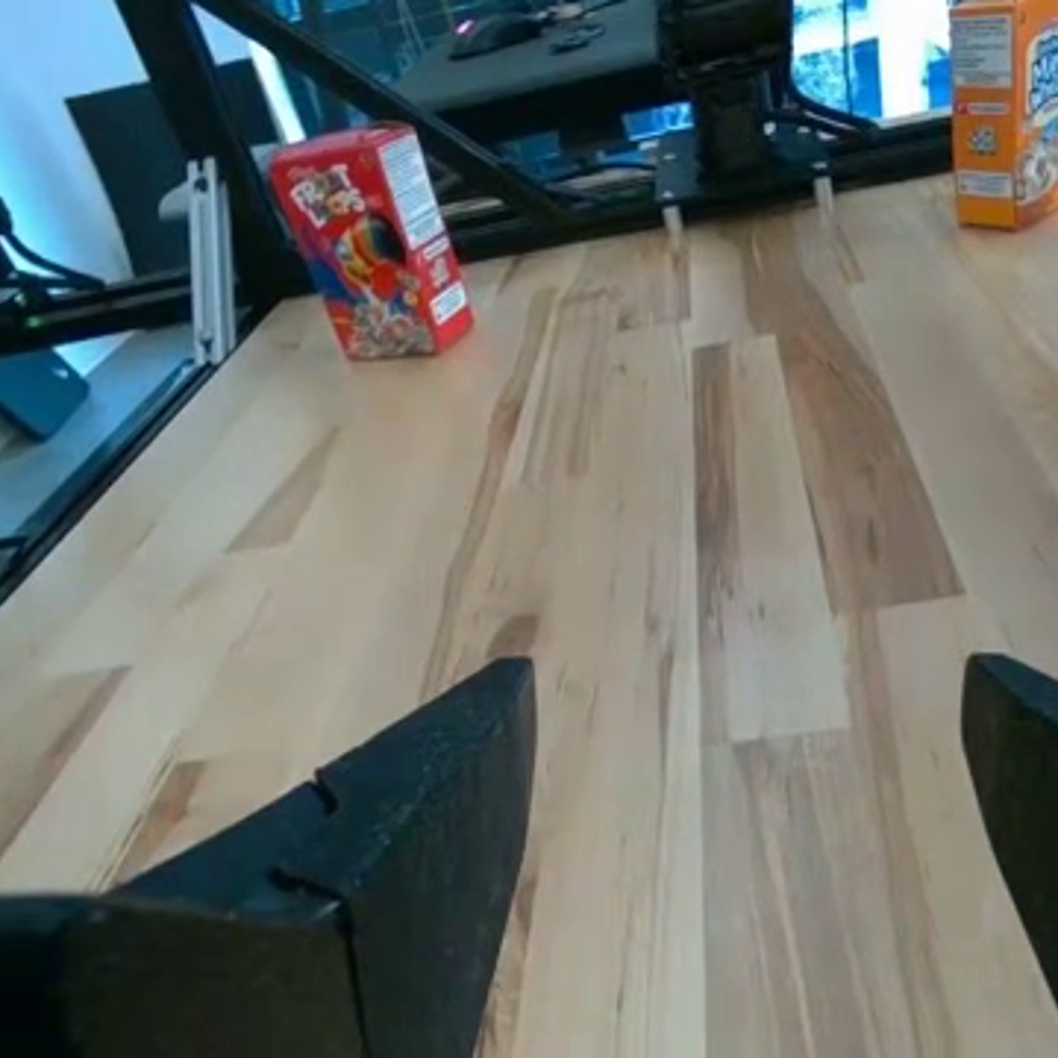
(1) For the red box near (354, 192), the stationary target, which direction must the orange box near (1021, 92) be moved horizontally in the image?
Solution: left
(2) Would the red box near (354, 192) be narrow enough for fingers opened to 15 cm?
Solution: yes
